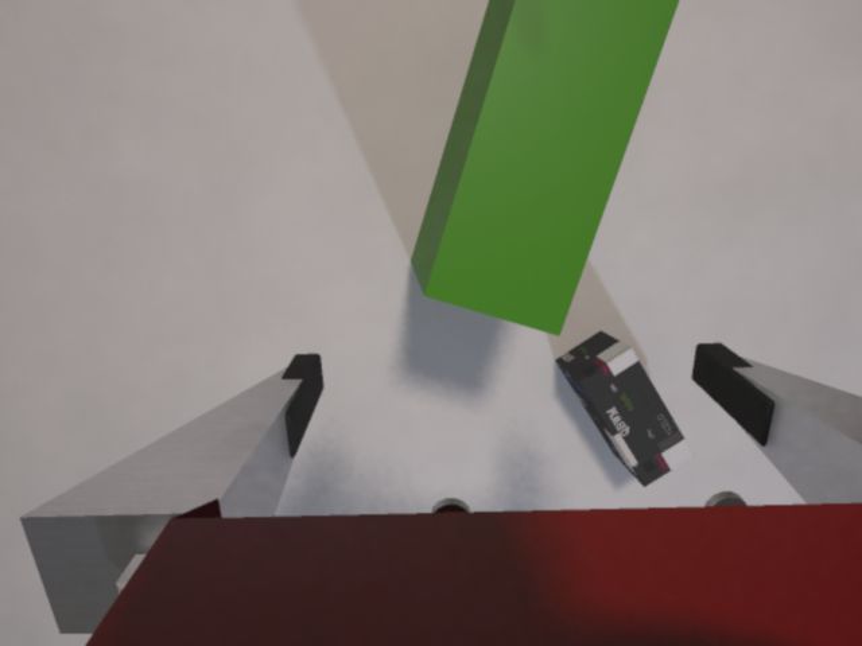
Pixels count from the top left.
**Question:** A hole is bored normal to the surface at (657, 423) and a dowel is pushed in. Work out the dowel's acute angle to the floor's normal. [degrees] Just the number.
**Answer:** 0

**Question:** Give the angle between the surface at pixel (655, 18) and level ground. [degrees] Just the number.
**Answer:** 0

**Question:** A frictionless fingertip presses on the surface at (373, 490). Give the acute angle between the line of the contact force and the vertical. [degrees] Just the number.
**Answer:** 0

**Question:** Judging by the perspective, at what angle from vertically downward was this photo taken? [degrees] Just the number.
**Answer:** 12

